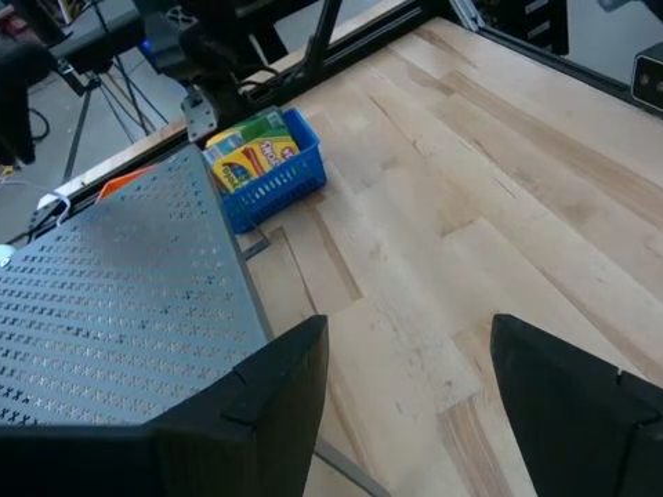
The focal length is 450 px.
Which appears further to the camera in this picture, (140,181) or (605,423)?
(140,181)

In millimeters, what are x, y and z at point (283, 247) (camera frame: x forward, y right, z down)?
(488, -50, -1)

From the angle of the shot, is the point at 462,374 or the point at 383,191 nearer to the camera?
the point at 462,374

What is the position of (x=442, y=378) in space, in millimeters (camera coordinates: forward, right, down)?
(315, 80, 94)

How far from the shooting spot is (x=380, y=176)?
499 millimetres

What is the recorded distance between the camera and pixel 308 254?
1.517 feet

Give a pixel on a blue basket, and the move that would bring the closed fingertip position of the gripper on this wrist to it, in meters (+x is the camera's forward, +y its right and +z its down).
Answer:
[274, 170], offset (0.382, -0.080, -0.104)

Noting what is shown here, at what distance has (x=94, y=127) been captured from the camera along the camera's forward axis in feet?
12.74

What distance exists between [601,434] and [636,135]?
0.42m

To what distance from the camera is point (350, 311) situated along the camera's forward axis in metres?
0.39

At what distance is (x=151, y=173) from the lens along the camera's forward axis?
408mm

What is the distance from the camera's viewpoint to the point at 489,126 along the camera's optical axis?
0.48 meters

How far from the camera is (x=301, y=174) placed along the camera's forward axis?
50.6 cm

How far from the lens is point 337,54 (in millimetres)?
718

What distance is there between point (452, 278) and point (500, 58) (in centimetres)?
34.3

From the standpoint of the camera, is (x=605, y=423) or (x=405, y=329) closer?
(x=605, y=423)

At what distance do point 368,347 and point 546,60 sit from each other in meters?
0.41

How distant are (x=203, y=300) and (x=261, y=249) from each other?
0.23 m
